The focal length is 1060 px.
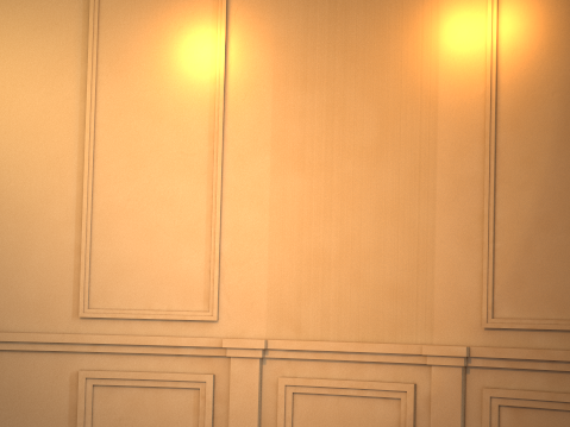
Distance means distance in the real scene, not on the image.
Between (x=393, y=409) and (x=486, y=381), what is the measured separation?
48 cm

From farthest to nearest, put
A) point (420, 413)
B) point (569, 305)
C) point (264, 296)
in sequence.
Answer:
point (264, 296) > point (420, 413) > point (569, 305)

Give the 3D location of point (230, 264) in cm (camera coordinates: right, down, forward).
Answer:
(-27, 25, 523)

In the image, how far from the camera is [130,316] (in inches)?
207

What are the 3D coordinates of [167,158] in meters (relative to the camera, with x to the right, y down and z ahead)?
(-0.59, -0.27, 5.34)

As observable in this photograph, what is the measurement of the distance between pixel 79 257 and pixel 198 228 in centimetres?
62

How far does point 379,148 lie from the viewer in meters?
5.04

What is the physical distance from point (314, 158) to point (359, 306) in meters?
0.76

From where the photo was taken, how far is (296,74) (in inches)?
206

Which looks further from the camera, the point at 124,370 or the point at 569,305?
the point at 124,370

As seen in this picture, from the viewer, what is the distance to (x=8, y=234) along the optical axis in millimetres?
5308

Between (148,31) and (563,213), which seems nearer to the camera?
(563,213)

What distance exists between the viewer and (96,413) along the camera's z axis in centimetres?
524

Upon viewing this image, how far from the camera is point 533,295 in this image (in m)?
4.57

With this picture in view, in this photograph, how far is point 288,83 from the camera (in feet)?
17.2

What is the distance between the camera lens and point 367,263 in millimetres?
5006

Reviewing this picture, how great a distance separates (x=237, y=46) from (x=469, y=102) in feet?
4.05

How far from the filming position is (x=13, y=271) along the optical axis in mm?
5292

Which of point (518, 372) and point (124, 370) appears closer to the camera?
point (518, 372)

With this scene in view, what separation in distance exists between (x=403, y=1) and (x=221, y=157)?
1.16 meters

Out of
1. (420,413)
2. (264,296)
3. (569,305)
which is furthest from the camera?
(264,296)

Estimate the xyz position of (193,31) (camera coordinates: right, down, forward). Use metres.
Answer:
(-0.46, -0.92, 5.39)

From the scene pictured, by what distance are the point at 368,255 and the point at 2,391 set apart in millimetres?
1946
